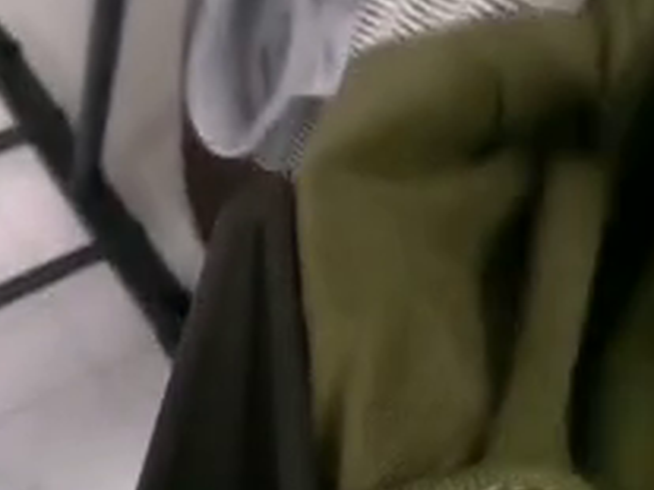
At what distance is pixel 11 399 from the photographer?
0.824 m

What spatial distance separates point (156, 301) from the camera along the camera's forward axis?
87.2 cm

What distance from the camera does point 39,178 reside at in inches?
36.65

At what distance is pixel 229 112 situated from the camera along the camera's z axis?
1.962 ft

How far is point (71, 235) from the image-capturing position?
2.993ft

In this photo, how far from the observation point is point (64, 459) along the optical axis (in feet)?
2.663

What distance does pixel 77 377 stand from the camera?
850mm

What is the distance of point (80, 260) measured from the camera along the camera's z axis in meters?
0.897

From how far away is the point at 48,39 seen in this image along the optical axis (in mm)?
1016
